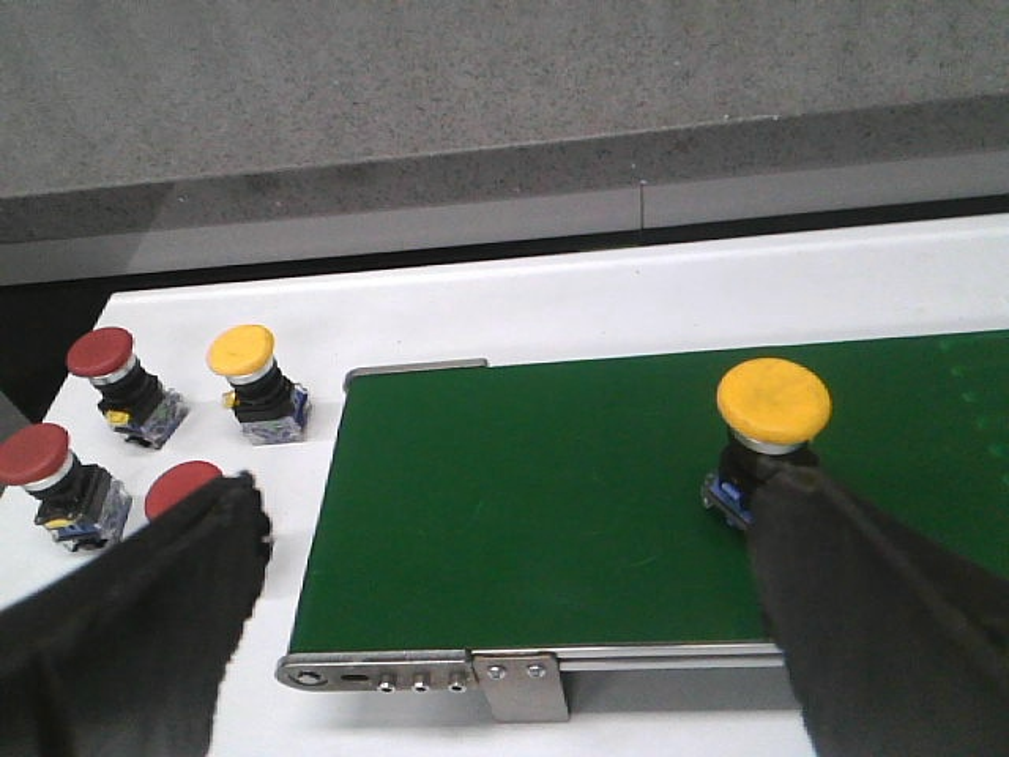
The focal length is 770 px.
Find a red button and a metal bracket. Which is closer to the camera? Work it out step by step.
Red button: pixel (37, 450), depth ≈ 40.1 cm
Metal bracket: pixel (524, 689), depth ≈ 32.2 cm
Depths: 32.2 < 40.1
Closer to the camera: metal bracket
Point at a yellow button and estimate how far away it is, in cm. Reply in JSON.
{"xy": [773, 398], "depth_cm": 29.3}
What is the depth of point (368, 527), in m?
0.353
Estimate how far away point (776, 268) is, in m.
0.521
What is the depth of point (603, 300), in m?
0.525
